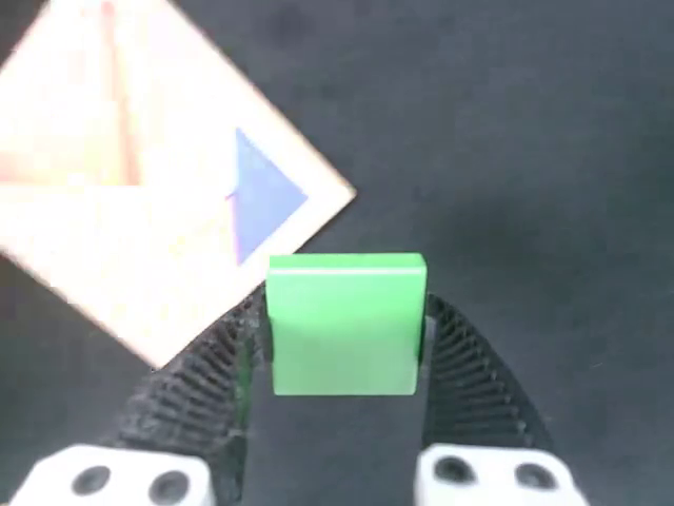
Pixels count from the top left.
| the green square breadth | 3.9 cm |
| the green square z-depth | 12.4 cm |
